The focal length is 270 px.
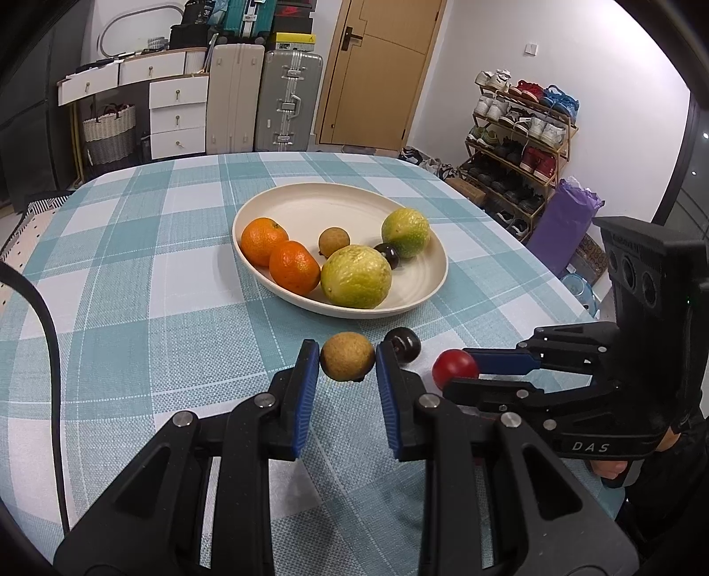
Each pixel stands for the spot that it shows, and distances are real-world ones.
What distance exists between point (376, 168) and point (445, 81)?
246.9cm

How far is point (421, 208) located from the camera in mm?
452

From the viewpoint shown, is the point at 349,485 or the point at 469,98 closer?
the point at 349,485

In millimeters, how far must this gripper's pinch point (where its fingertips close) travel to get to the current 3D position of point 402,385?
52

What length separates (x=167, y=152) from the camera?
143.0 centimetres

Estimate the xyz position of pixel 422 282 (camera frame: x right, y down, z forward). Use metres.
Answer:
(0.078, 0.005, 0.275)

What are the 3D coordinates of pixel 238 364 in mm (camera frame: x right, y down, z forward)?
(-79, 63, 179)

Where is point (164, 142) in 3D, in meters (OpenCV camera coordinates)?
(-1.240, -0.920, 1.373)

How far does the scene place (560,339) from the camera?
130 mm

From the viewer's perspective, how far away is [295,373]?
0.289 ft

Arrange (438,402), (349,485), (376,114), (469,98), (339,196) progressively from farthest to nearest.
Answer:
1. (376,114)
2. (469,98)
3. (339,196)
4. (349,485)
5. (438,402)

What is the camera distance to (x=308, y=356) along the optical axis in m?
0.101

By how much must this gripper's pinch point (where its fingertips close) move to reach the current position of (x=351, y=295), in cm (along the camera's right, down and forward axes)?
(0.4, -2.2, 7.0)

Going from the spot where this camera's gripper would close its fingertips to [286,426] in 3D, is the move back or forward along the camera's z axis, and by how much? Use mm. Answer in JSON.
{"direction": "back", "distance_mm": 64}

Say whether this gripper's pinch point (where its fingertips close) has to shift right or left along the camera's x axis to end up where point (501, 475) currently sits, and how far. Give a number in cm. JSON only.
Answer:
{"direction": "right", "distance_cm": 3.7}

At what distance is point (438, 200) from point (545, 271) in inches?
9.97

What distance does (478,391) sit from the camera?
130mm

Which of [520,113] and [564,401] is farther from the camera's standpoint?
[520,113]

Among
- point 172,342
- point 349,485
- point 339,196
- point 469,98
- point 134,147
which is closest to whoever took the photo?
point 349,485

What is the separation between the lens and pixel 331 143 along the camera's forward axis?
247.7 centimetres

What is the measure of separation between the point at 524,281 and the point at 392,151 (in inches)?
111.02

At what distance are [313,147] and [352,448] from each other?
256.3 centimetres

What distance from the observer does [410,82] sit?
7.238 feet

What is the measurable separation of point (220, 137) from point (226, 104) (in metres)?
0.238

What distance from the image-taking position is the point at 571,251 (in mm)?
1296

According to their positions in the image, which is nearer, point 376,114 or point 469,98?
point 469,98

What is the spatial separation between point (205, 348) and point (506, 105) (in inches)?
87.54
